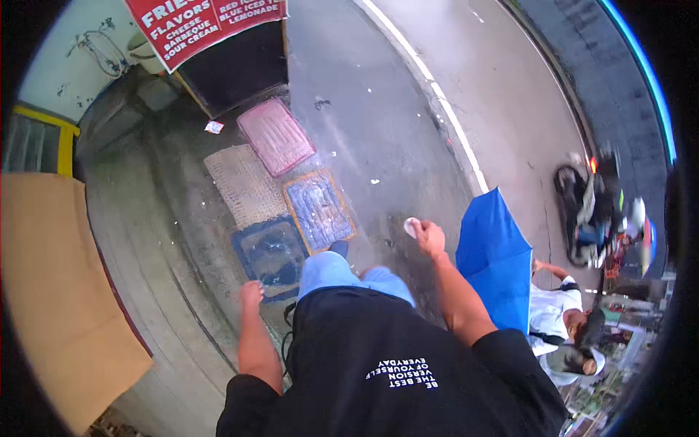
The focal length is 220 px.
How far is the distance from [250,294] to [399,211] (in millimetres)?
1116

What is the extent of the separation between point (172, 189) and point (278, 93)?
927mm

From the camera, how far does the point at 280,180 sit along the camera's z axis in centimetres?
129.3

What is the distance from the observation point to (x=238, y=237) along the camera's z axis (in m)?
1.23

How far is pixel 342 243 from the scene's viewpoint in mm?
1350

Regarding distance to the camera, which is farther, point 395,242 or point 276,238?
point 395,242

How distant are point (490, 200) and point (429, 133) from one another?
0.94 metres

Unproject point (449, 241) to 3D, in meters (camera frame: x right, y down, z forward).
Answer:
(0.834, 0.198, 1.559)

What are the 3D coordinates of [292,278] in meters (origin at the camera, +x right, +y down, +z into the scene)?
(-0.284, 0.373, 1.285)

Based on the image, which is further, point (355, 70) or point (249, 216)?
point (355, 70)

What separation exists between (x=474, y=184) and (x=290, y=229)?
5.314 ft

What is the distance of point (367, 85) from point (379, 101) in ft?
0.53

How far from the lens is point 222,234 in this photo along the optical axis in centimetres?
119.9

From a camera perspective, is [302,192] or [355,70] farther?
[355,70]

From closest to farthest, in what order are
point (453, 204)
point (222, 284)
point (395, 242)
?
point (222, 284)
point (395, 242)
point (453, 204)

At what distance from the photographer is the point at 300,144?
4.338ft

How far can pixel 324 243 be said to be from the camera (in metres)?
1.32

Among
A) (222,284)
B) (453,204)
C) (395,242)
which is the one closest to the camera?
(222,284)

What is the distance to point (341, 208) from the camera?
4.474 ft

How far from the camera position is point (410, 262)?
4.754 feet

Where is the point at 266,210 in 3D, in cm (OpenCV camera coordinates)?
(-43.1, -3.1, 127.6)

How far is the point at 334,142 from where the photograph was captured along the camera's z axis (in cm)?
136.8

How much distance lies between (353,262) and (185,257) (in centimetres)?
104.8
